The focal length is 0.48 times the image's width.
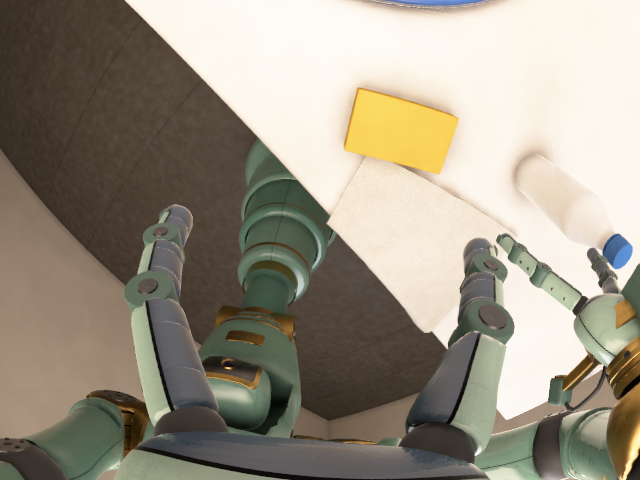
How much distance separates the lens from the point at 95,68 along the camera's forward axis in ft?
3.437

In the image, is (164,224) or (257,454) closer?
(257,454)

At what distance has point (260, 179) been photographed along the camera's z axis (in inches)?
33.41

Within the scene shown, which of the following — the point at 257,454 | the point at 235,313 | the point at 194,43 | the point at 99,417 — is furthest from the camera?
the point at 235,313

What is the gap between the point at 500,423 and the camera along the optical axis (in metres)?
1.648

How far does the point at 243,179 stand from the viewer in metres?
1.366

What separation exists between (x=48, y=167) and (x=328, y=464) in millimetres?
2231

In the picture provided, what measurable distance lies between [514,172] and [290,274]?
47.1 cm

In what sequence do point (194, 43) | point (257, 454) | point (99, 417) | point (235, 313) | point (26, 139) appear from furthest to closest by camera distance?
point (26, 139), point (235, 313), point (194, 43), point (99, 417), point (257, 454)

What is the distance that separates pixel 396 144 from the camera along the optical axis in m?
0.353

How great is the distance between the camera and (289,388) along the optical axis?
0.421 metres

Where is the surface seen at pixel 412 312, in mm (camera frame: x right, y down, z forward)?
(175, 137, 545)

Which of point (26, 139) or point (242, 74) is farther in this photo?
point (26, 139)

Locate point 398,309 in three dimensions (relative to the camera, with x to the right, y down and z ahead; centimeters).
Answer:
(47.5, 42.1, 176.7)

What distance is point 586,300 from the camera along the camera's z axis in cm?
12.2

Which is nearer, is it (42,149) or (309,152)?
(309,152)

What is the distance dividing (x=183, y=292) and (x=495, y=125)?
191.4 cm

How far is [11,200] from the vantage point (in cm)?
127.2

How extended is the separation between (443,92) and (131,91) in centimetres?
141.2

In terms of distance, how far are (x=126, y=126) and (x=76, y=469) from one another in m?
1.524

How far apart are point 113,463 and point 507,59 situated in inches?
27.55

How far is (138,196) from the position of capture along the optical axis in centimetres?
144.3

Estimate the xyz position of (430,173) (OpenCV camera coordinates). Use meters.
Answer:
(0.155, -0.093, 0.401)
